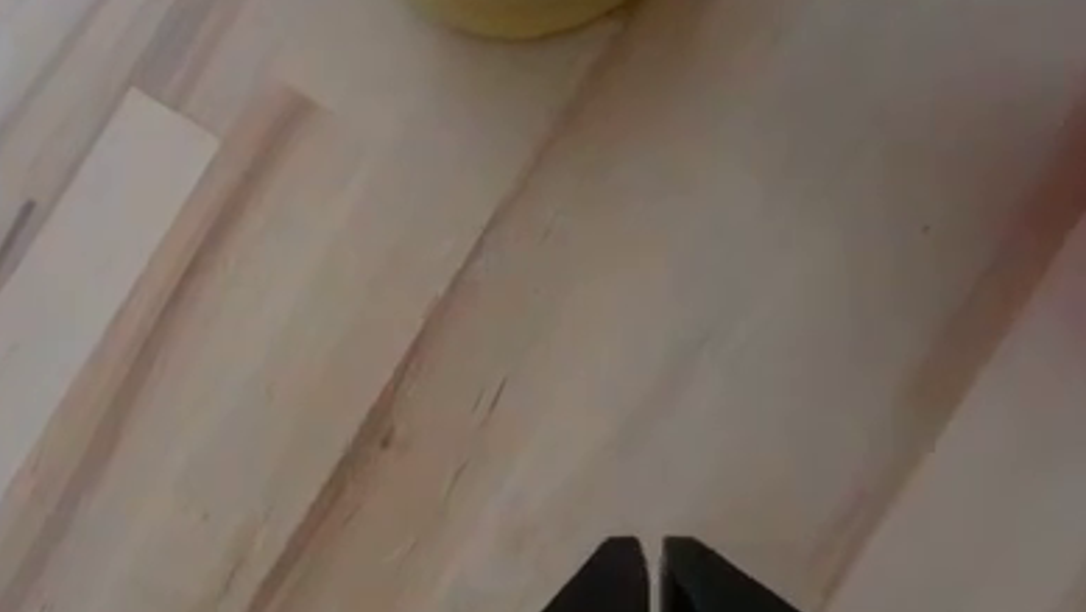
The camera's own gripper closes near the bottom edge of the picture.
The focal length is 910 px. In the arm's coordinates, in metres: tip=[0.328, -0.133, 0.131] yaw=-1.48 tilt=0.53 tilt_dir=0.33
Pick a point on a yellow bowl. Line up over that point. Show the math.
Yellow bowl: at (531, 4)
Where the gripper would land: (692, 581)
Offset right in the image ≈ -0.039 m
Offset up in the image ≈ 0.159 m
Image right, in the arm's axes = (cos(yaw), sin(yaw)) = (cos(-1.48), sin(-1.48)) = (0.091, -0.996)
Image up, in the arm's axes = (-sin(yaw), cos(yaw)) = (0.996, 0.091)
Move = offset right * image right + offset up * image up = -0.039 * (0.091, -0.996) + 0.159 * (0.996, 0.091) = (0.155, 0.053) m
Goal = tip + move = (0.328, -0.133) + (0.155, 0.053) = (0.483, -0.080) m
Distance to move = sqrt(0.155^2 + 0.053^2) = 0.164 m
Lined up before the move (within 0.02 m)? 0.164 >= 0.02, so no
